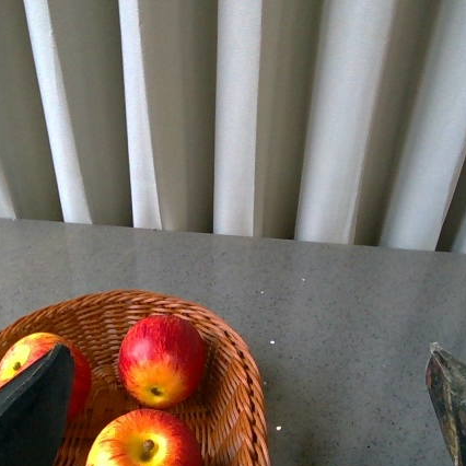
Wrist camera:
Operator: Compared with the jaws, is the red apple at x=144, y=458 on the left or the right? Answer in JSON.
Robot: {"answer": "left"}
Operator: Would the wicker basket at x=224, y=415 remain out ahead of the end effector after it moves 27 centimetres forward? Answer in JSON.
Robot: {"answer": false}
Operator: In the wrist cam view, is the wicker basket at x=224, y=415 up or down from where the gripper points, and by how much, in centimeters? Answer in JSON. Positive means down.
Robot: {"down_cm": 19.6}
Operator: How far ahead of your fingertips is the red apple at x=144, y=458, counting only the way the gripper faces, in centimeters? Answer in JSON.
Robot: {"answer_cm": 8.8}
